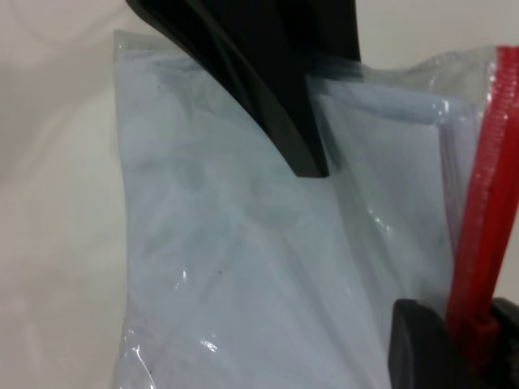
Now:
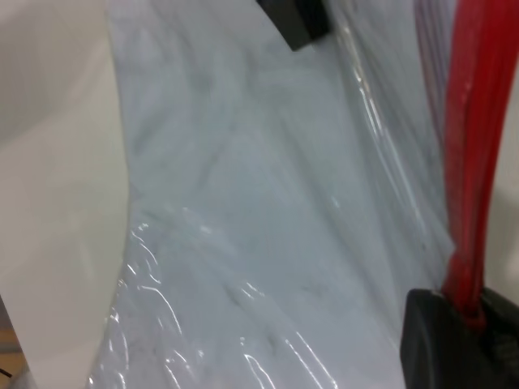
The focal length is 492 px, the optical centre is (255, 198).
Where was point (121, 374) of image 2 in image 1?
out of view
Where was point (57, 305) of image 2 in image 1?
out of view
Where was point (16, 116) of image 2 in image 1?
out of view
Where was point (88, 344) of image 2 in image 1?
out of view
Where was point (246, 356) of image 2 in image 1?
out of view
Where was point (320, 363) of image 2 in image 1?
out of view
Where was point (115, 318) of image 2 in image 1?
out of view
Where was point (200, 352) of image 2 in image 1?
out of view
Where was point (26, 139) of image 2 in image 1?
out of view
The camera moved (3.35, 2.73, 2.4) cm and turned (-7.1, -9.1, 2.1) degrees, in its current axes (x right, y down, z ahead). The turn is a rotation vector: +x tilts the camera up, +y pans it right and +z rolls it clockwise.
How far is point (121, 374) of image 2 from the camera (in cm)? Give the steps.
Same point in image 1: out of view, so can't triangulate
Depth ~ 30.1 cm
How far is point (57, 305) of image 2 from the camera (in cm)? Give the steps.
Same point in image 1: out of view, so can't triangulate
Depth ~ 33.2 cm
